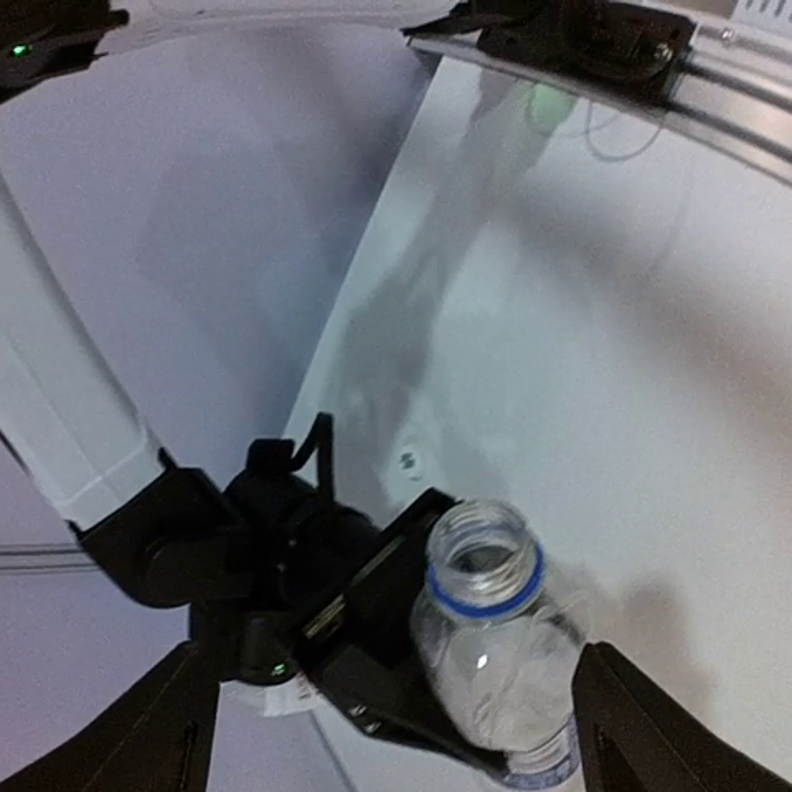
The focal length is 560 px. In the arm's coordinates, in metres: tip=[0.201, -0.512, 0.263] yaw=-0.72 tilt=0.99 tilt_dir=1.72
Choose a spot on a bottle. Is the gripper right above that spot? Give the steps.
Bottle: at (497, 617)
Spot straight below the gripper: (752, 524)
Gap right in the picture: about -0.018 m
Gap up in the picture: about -0.002 m
Picture right, in the arm's axes = (cos(yaw), sin(yaw)) = (cos(-0.72), sin(-0.72)) = (0.752, -0.659)
Picture up, in the arm's axes = (-sin(yaw), cos(yaw)) = (0.659, 0.752)
Move = gap right * picture right + gap up * picture up = -0.018 * (0.752, -0.659) + (-0.002) * (0.659, 0.752) = (-0.015, 0.010) m
Target = tip + move = (0.201, -0.512) + (-0.015, 0.010) = (0.186, -0.502) m
Distance to move = sqrt((-0.015)^2 + 0.010^2) = 0.018 m
Lined up (within 0.02 m)? 0.018 < 0.02, so yes
